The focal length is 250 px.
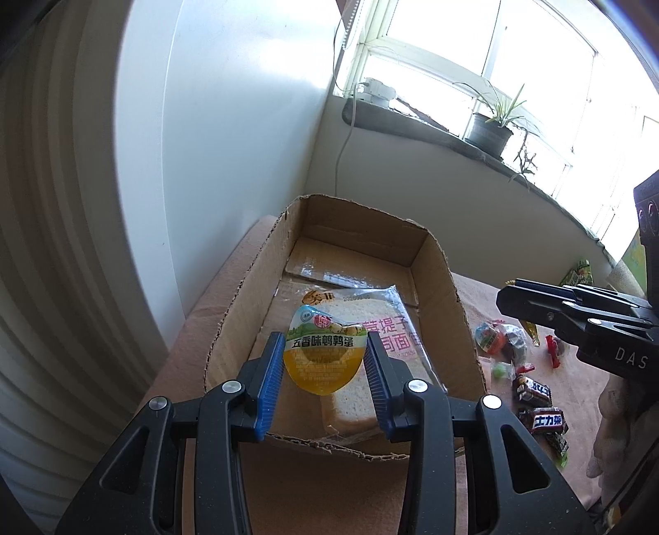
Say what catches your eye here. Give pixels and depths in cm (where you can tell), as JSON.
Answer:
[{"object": "open cardboard box", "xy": [449, 288], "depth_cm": 22.0}, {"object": "small quail-egg packet", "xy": [323, 353], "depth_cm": 11.0}, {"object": "wrapped bread slice", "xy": [371, 324]}]

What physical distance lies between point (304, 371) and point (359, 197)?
0.664 m

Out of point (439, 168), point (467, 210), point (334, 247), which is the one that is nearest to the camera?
point (334, 247)

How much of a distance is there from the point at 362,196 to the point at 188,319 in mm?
618

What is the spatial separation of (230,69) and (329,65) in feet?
1.483

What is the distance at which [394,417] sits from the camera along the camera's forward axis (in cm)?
6.8

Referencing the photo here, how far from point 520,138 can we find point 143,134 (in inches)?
34.66

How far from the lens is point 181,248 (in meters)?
0.165

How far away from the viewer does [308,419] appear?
0.488ft

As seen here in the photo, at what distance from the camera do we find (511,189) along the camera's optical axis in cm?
61.0

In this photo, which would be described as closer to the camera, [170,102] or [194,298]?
[170,102]

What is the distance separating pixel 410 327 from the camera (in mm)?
181

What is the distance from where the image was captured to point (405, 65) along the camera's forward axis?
955mm

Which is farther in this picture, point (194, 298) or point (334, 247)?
point (334, 247)

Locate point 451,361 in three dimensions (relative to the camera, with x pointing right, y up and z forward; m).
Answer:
(0.103, -0.072, 0.179)

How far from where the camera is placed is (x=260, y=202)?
1.122 ft

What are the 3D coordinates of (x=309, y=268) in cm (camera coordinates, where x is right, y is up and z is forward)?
(-1.6, 0.5, 27.1)

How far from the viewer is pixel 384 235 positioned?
30.7 cm
